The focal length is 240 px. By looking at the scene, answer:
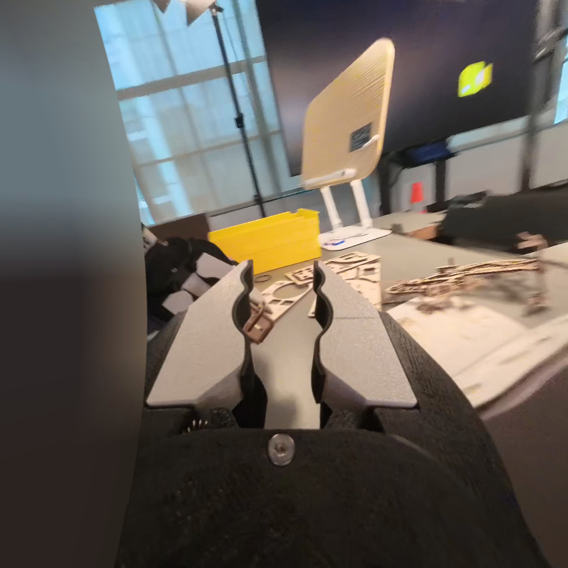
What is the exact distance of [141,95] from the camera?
2.421 m

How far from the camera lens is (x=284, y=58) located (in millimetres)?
1294

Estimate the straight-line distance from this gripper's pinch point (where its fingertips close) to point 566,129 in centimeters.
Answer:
500.0

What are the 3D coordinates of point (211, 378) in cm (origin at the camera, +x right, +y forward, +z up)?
(-2.1, 6.9, -2.7)

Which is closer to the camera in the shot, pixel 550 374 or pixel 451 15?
pixel 550 374

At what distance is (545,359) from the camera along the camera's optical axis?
10.5 cm

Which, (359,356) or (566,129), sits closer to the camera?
(359,356)

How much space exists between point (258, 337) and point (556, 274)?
35.1 centimetres

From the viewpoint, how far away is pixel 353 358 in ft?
0.245

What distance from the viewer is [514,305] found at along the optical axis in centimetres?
24.4

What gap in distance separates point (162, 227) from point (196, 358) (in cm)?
304.6

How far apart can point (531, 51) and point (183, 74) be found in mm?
2768

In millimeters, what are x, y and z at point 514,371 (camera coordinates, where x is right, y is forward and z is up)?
(108, 111, -41)

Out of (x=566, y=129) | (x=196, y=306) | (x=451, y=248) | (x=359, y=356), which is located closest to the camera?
(x=359, y=356)

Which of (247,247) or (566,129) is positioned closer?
(247,247)

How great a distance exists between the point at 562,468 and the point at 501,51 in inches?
87.96

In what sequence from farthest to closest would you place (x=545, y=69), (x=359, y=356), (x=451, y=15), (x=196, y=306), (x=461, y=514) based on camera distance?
(x=451, y=15) > (x=545, y=69) > (x=196, y=306) > (x=359, y=356) > (x=461, y=514)

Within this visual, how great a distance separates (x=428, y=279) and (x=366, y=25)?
1.728m

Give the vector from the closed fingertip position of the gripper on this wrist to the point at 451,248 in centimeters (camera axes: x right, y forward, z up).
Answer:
(29.5, 26.6, 4.8)

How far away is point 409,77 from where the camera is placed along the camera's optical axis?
54.51 inches

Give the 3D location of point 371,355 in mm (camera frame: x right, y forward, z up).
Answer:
(28, 76, -23)

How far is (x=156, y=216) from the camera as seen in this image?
282.0 cm

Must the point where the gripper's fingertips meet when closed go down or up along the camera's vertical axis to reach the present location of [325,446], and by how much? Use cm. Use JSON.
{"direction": "down", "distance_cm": 4.8}

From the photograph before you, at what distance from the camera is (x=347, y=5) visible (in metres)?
1.250

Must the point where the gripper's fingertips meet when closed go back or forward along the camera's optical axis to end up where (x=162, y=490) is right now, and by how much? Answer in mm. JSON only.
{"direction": "back", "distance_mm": 109}

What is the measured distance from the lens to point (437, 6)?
1.290 meters

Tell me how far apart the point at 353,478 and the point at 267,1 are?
1.891m
